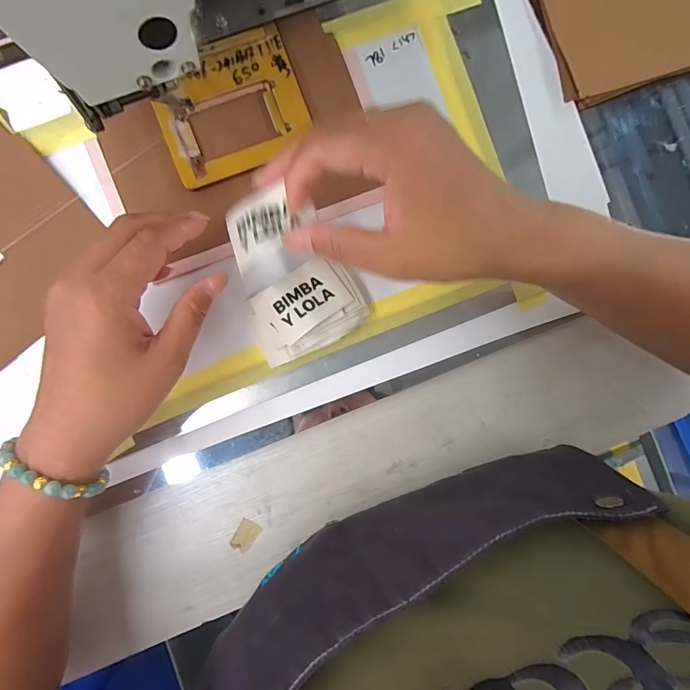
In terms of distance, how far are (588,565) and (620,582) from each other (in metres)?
0.012

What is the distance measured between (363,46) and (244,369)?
26.4 cm

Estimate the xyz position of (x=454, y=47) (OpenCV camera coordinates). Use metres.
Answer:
(0.083, -0.229, 0.306)

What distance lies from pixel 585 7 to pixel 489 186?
0.280 metres

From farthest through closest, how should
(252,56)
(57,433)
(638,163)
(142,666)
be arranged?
(142,666) > (638,163) > (252,56) > (57,433)

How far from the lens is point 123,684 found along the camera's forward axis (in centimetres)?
40.8

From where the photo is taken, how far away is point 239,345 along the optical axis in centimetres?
28.6

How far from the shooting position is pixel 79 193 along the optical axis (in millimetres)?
278

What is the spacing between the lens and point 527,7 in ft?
1.026

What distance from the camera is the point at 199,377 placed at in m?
0.279

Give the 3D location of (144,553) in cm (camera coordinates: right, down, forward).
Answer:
(-16.0, 16.6, 29.4)

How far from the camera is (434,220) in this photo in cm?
18.5

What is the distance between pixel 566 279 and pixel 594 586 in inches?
5.90

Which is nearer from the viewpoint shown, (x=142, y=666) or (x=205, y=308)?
(x=205, y=308)

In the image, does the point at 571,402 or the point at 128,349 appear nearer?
the point at 128,349

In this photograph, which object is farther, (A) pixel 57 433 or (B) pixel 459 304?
(B) pixel 459 304

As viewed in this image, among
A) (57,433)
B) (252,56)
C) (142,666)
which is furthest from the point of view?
(142,666)

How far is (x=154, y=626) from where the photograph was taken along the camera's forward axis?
288mm

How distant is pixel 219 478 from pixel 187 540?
2.18 inches

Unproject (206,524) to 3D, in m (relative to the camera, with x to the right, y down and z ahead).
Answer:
(-0.111, 0.144, 0.298)

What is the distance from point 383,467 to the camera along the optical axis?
31.1cm

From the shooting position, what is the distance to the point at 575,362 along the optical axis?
0.328 meters

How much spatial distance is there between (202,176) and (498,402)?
0.957 ft
